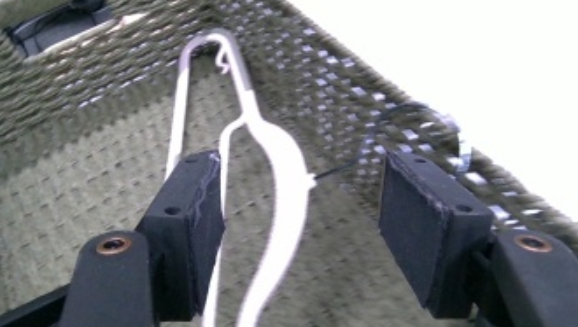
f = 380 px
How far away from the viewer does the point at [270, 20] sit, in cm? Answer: 26.8
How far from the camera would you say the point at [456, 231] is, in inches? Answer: 3.1
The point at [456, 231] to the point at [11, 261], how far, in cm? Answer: 31.8
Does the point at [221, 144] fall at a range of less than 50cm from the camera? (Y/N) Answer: Y.
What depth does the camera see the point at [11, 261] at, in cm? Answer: 27.5
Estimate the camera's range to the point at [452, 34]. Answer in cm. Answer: 39.5
